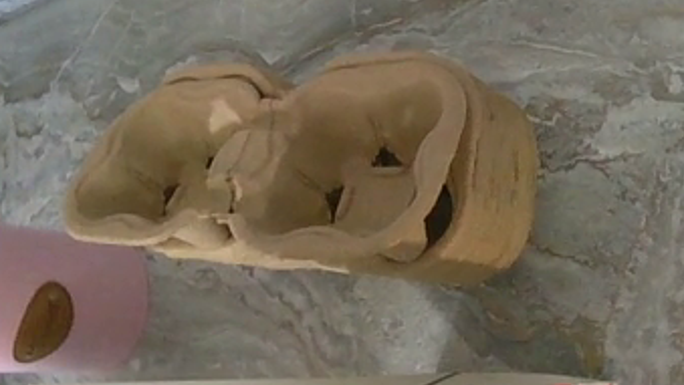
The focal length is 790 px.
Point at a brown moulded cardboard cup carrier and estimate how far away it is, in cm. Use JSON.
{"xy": [309, 162], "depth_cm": 38.2}
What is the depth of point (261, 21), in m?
0.61
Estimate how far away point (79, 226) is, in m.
0.39
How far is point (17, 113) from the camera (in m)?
0.76
